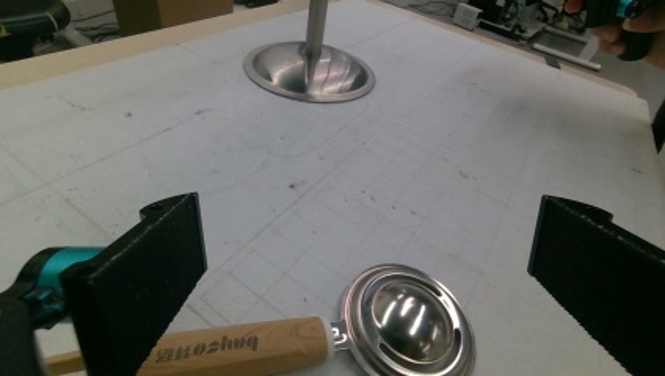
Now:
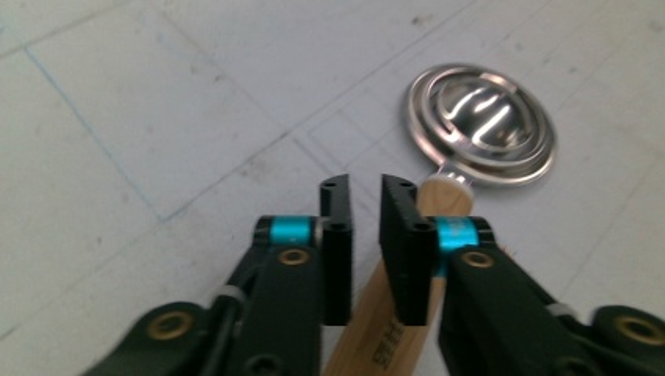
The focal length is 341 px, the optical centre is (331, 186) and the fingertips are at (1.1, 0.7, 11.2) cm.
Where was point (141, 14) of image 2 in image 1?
[44, 202]
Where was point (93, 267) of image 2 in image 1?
out of view
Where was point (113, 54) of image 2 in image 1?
[9, 242]
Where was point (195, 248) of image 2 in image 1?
out of view
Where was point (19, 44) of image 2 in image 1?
out of view
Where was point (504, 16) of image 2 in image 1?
[359, 175]
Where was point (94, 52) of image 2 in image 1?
out of view
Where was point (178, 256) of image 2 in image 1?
out of view
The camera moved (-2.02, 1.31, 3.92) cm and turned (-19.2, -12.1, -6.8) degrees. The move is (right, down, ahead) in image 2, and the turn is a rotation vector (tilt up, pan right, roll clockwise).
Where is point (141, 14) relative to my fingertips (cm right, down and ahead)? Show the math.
Match in image 1: (44, 202)
Lens distortion: small
Corrected for the turn = (44, 202) rotated by (19.2, 12.1, 6.8) degrees = (145, 63)
Disparity in y = 63 - 14 = 49 px
Pixels from centre = 63 - 186 = -123 px
Depth = (focal length * move down - pixels from centre * move ahead) / disparity = (341 * 1.31 - (-123) * 3.92) / 49 = (446.71 - (-482.16)) / 49 = 928.87 / 49 = 19.0 cm
Right of the camera ~ -10.7 cm
Down from the camera ~ -9.7 cm
From the fingertips = (right, down, depth) - fingertips = (-10.7, -9.7, 19.0) - (1.1, 0.7, 11.2) = (-11.8, -10.4, 7.8) cm
Between the fingers? no
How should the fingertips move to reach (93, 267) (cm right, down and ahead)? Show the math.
Match in image 1: out of view, so can't triangulate
Depth by eye ~ 12.0 cm
Right of the camera = (x - centre x) * depth / focal length = (93 - 331) * 12.0 / 341 = -8.4 cm
Down from the camera = (y - centre y) * depth / focal length = (267 - 186) * 12.0 / 341 = 2.9 cm
From the fingertips = (right, down, depth) - fingertips = (-8.4, 2.9, 12.0) - (1.1, 0.7, 11.2) = (-9.5, 2.2, 0.8) cm
Between the fingers? no
